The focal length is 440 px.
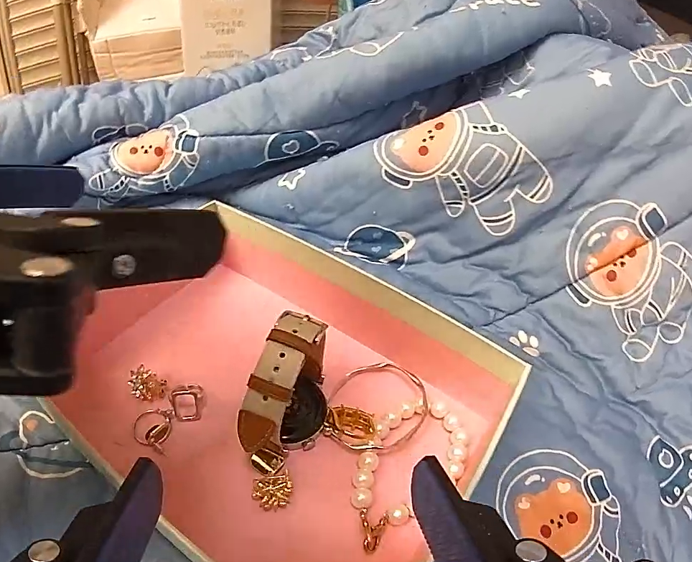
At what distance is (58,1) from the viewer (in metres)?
0.837

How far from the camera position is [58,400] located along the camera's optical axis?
0.621 feet

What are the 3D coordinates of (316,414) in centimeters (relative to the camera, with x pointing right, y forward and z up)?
(-1.3, 20.3, -6.3)

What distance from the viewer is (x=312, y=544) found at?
16.1 centimetres

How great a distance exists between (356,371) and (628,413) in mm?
182

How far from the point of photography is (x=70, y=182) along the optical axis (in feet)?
0.529

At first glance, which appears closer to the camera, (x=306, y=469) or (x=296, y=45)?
(x=306, y=469)

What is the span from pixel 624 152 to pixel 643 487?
197 millimetres

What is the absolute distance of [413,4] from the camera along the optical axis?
0.352 m

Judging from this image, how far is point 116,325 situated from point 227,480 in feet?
0.366

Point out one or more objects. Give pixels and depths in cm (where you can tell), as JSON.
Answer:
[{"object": "pink-lined box", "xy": [214, 329], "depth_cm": 24.4}, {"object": "gold charm", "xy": [273, 490], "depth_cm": 17.7}, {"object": "pearl bracelet", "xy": [412, 436]}]

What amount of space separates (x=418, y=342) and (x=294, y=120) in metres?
0.177

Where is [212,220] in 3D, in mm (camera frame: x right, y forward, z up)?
(-35, 112, 17)

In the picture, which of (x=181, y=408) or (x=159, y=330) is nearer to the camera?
(x=181, y=408)

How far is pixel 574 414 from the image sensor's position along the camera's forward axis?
0.230 m

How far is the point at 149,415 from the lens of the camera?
19.5 centimetres

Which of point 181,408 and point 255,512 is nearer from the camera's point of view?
point 255,512

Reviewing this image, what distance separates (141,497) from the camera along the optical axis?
85 millimetres
